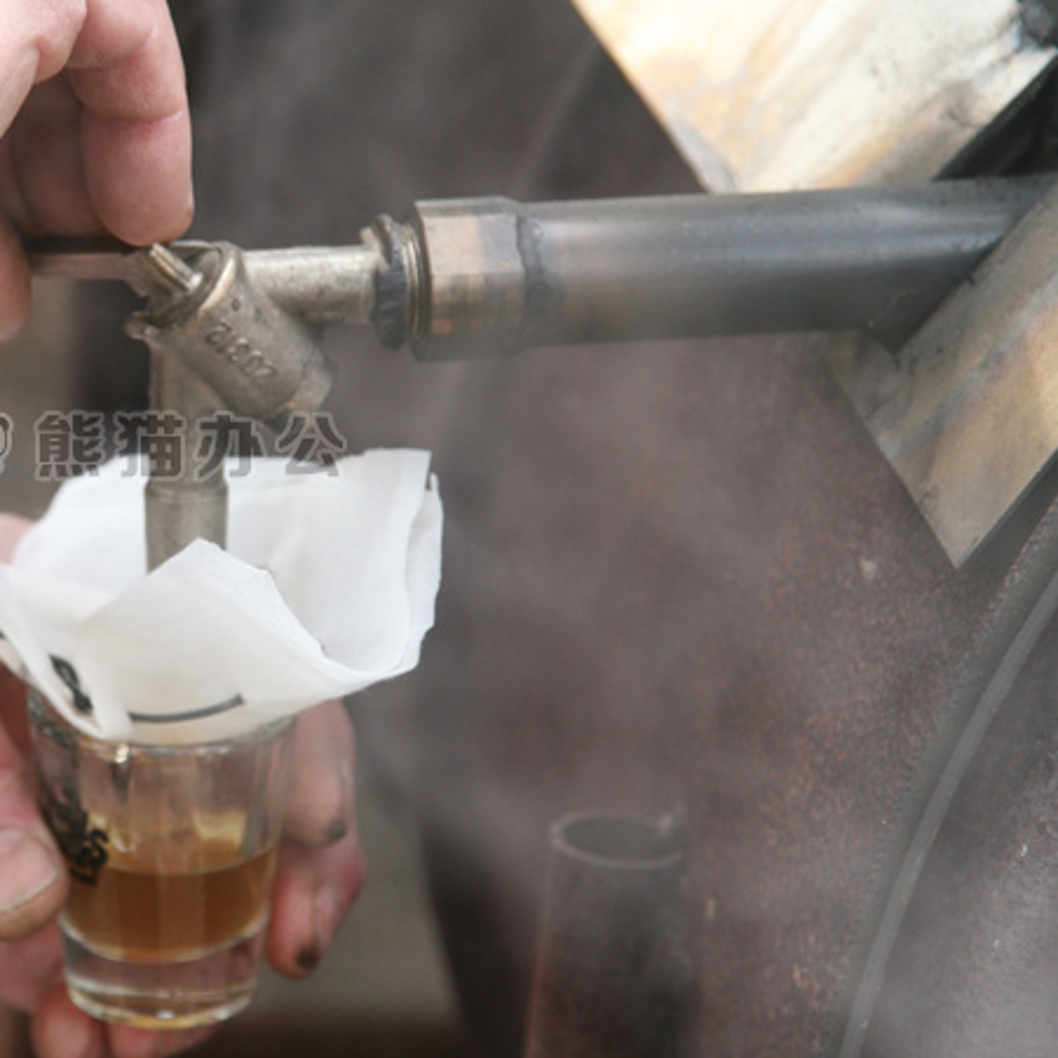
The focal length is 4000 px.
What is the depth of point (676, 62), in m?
0.74
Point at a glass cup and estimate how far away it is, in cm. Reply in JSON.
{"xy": [163, 866], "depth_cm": 75.2}
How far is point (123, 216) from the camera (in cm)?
72.3
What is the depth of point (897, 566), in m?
0.67
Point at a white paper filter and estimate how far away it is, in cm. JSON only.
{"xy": [212, 604], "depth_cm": 69.6}
